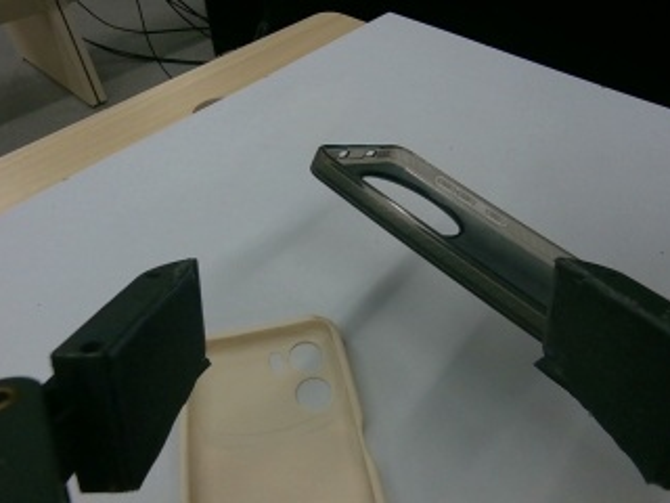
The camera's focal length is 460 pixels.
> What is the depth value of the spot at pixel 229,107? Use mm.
Its depth is about 395 millimetres.
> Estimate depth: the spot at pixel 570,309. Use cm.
It's roughly 8.7 centimetres from the lens.
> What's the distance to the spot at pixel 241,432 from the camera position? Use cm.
Close to 21.5 centimetres.
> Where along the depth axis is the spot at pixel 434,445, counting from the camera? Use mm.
Roughly 213 millimetres.
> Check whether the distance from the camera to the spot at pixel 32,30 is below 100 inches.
Yes.
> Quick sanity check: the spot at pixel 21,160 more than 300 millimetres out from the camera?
Yes.
